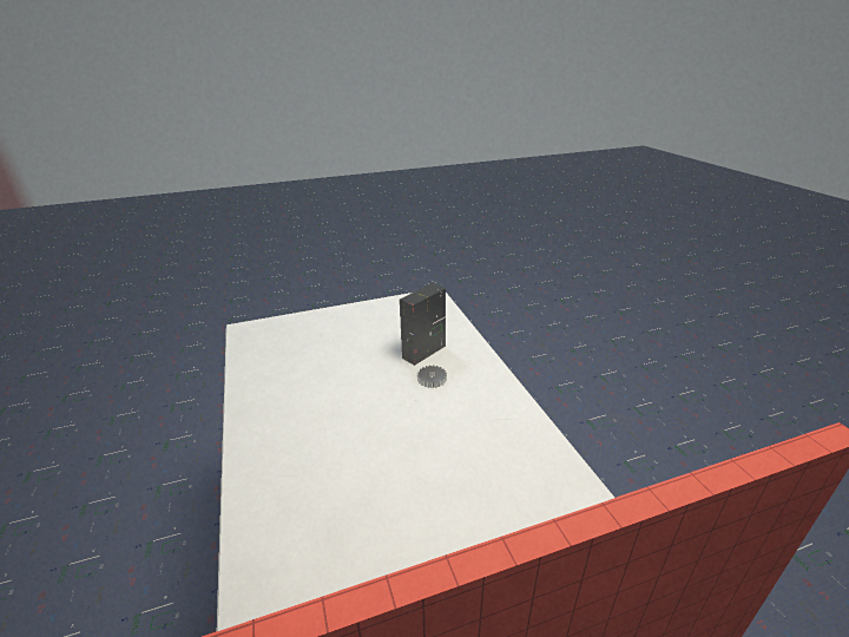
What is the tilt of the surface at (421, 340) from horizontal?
90 deg
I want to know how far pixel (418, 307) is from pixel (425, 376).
5.1 inches
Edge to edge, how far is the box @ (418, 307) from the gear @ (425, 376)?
1.0 inches
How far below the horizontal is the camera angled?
31 deg
